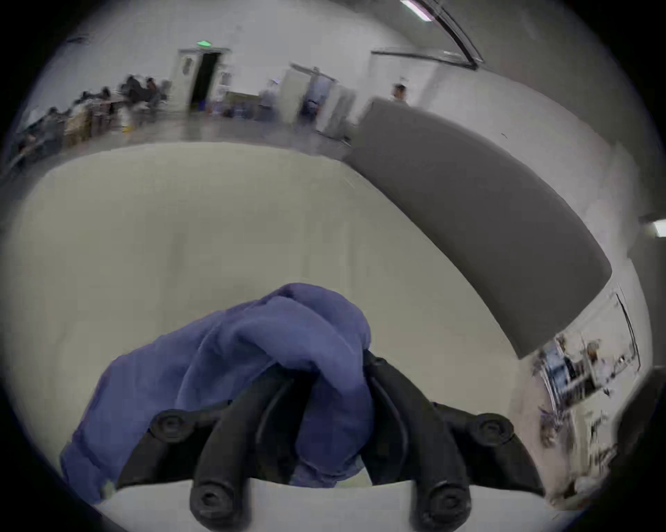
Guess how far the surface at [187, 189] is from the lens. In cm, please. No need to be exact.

Estimated at 42 centimeters.

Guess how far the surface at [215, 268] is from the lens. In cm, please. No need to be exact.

Estimated at 31 centimeters.

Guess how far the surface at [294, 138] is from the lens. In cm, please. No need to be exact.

Estimated at 406 centimeters.

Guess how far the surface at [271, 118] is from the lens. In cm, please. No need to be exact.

Estimated at 455 centimeters.

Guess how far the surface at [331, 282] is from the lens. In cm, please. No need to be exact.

Estimated at 40 centimeters.

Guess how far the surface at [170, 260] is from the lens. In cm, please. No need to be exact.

Estimated at 28 centimeters.

